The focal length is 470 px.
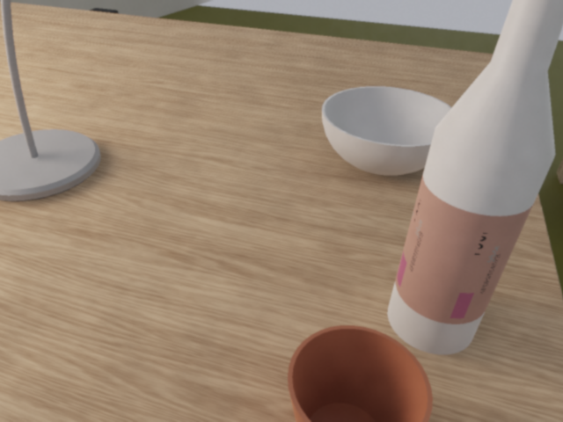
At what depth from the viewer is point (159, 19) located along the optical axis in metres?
1.197

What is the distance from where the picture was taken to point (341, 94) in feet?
2.222

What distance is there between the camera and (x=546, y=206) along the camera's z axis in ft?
7.113

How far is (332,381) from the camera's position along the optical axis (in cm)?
35.3

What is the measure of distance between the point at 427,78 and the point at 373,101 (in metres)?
0.275

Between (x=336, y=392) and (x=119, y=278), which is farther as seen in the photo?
(x=119, y=278)

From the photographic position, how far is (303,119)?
0.763 metres

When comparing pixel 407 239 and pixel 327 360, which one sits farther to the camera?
pixel 407 239

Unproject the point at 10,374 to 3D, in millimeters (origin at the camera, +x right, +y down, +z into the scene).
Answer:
(-221, 134, 372)

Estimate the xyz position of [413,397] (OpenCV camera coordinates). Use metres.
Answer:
(0.086, 0.122, 0.313)

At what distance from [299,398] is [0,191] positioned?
44.2cm

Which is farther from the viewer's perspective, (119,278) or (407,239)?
(119,278)

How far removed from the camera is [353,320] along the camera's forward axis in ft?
1.428

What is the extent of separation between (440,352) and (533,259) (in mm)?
181

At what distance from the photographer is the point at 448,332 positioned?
1.288 feet

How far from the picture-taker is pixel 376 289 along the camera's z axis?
1.535ft

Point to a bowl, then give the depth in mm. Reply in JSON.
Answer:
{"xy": [383, 125], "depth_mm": 707}

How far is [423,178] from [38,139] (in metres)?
0.540
